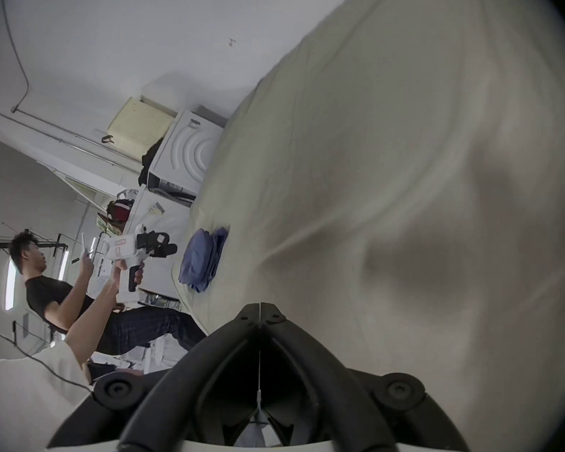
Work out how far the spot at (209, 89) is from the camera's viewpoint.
Around 1149 mm.
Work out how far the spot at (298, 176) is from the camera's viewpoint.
Around 313 mm.
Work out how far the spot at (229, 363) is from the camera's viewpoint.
Around 64 mm.
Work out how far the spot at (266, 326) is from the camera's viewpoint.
Around 85 mm.
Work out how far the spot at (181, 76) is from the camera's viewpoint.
Around 1031 mm.
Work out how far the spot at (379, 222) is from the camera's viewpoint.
Around 179 mm.
